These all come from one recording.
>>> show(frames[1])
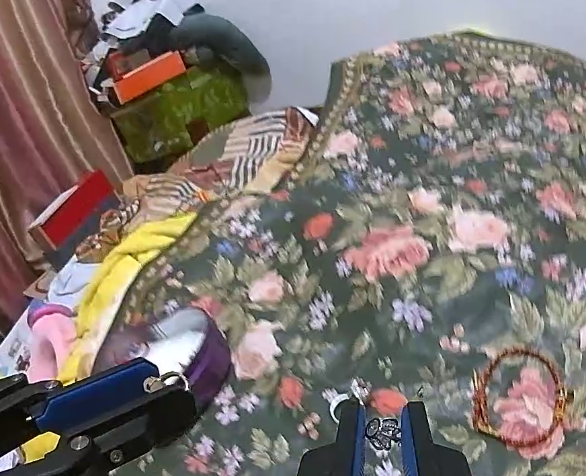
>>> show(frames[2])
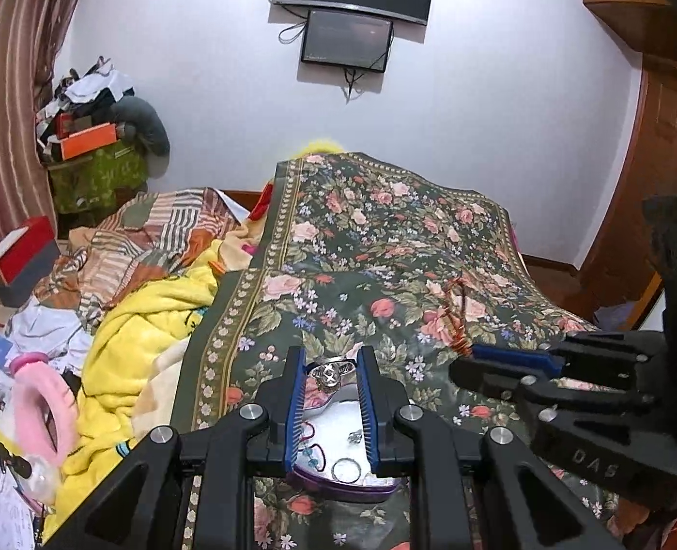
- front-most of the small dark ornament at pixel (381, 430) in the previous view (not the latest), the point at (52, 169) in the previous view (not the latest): the small dark ornament at pixel (381, 430) in the previous view (not the latest)
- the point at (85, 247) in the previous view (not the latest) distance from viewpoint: 913 millimeters
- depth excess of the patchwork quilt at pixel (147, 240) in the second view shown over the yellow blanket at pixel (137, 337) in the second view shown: 445 millimeters
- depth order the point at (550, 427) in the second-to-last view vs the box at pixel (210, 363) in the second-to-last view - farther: the box at pixel (210, 363) in the second-to-last view
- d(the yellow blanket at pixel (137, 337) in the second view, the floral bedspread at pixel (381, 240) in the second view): 517 millimeters
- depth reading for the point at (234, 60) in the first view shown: 1654 millimeters
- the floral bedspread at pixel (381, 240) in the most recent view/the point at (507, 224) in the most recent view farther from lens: the point at (507, 224) in the most recent view
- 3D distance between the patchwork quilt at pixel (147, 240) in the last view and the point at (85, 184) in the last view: 716 millimeters
